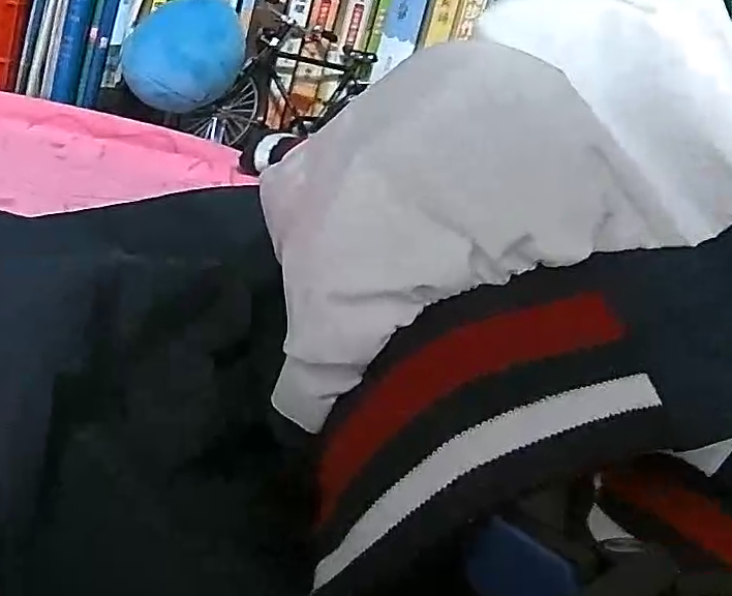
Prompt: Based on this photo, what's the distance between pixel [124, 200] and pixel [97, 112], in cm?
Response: approximately 10.0 centimetres

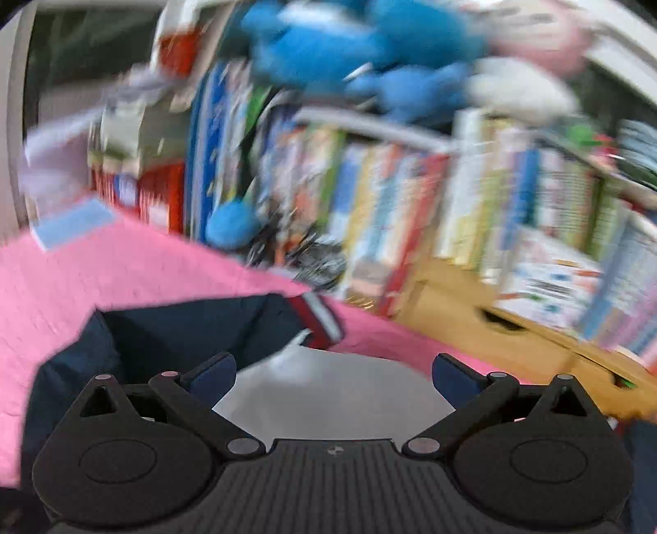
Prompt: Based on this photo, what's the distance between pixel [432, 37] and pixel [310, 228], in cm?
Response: approximately 29.2 centimetres

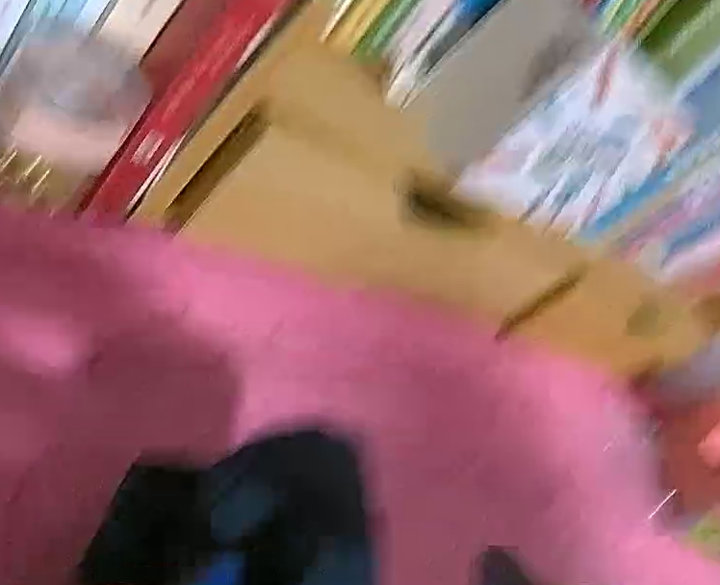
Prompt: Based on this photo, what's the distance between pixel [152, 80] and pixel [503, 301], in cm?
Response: approximately 24.1 centimetres

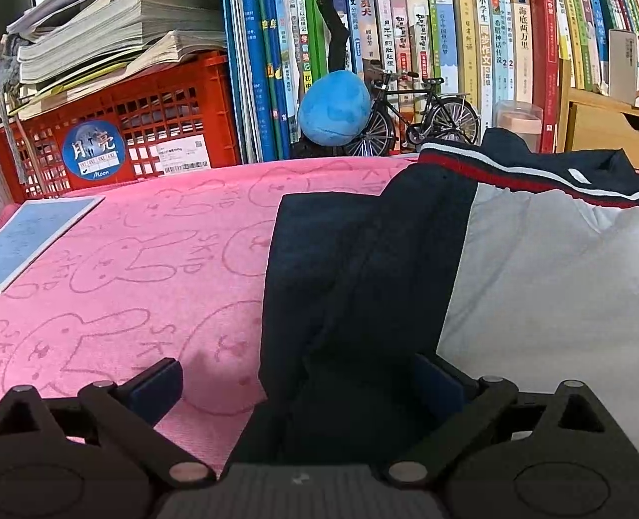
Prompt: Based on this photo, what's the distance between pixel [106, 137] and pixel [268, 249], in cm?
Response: approximately 27.2 centimetres

